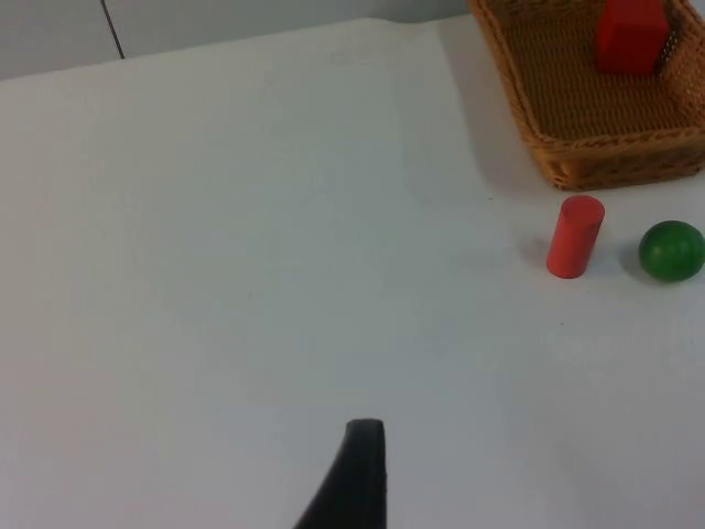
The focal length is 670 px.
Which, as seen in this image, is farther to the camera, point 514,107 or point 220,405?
point 514,107

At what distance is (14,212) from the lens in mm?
579

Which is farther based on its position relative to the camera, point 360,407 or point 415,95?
point 415,95

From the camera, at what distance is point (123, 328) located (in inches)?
19.52

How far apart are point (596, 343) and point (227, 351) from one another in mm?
258

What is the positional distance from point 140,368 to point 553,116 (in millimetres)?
419

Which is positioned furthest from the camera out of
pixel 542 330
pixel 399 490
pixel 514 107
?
pixel 514 107

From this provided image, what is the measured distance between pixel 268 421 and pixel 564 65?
1.511ft

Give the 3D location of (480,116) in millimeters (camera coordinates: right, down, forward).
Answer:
(116, -150, 635)

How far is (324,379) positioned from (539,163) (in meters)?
0.258

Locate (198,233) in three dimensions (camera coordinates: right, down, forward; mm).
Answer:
(-129, -36, 554)

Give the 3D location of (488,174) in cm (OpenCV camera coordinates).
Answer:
(11.4, -8.8, 58.4)

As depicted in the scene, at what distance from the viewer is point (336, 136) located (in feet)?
2.054

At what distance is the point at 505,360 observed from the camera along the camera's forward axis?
0.465m

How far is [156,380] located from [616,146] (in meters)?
0.382

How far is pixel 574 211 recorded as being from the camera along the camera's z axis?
472mm

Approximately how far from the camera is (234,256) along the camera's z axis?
537 millimetres

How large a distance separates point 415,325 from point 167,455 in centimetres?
18.8

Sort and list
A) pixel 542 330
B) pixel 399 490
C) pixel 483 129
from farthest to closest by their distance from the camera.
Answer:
pixel 483 129 → pixel 542 330 → pixel 399 490

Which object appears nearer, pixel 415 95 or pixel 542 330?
pixel 542 330

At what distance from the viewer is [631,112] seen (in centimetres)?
61.9

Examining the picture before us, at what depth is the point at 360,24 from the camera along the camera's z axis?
29.31 inches

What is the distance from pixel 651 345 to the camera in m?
0.467
